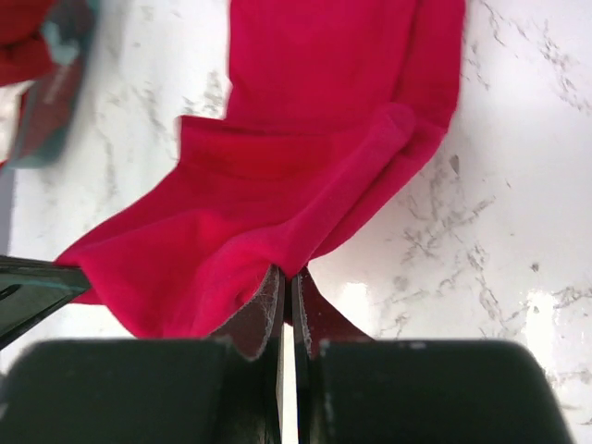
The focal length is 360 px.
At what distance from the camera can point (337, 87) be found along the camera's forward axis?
30.2 centimetres

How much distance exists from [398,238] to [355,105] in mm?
115

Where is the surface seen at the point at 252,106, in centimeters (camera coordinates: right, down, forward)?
(-4.0, -10.9, 34.0)

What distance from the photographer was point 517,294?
0.862 feet

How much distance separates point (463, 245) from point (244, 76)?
0.249 meters

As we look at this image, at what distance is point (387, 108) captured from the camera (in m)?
0.275

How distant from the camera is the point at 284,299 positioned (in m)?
0.108

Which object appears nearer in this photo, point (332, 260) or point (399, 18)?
point (399, 18)

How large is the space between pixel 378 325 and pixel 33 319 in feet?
0.815

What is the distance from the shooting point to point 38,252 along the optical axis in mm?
579

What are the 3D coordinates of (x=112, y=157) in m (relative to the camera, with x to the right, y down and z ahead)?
(-0.250, -0.090, 0.494)

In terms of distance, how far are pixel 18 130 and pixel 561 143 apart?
59.4cm

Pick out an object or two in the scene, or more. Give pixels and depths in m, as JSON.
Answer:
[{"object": "cloth", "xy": [277, 185], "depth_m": 0.313}]

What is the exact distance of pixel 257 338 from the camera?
76 mm

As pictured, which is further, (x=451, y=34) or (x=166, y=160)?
(x=166, y=160)

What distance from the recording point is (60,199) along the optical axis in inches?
21.73

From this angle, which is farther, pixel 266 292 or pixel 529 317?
pixel 529 317

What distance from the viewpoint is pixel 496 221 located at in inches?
10.67
